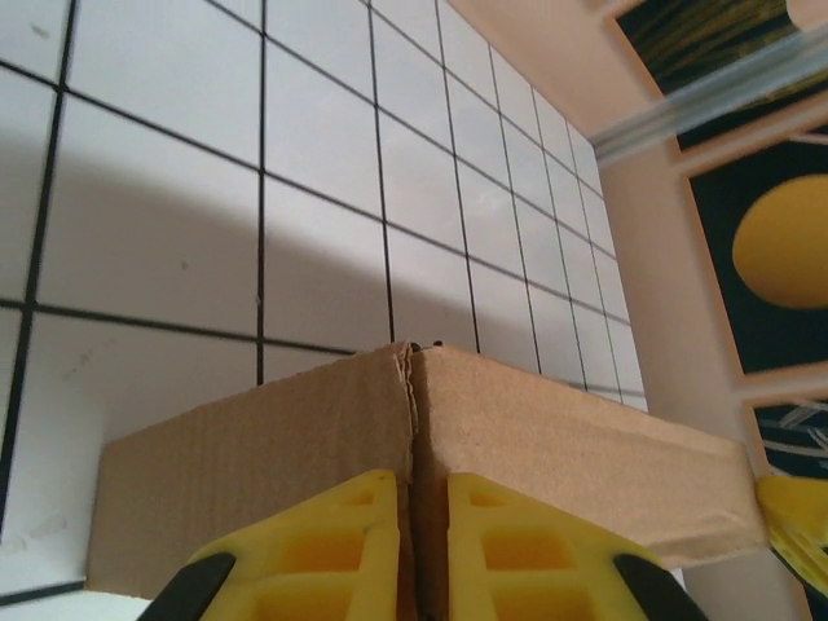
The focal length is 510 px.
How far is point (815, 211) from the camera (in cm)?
66.5
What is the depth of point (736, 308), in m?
0.702
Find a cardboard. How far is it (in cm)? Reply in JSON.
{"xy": [427, 414], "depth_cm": 9.9}
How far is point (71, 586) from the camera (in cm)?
17.9
